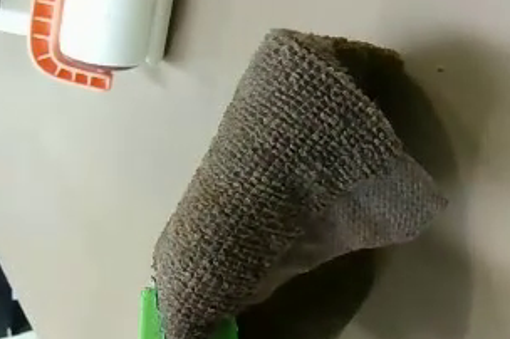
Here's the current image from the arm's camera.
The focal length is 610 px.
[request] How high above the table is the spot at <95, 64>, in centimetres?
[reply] 4.5cm
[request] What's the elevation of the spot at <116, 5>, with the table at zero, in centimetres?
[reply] 4.1cm
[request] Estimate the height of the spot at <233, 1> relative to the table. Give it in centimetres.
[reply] 0.0cm
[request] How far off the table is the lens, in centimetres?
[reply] 17.0cm
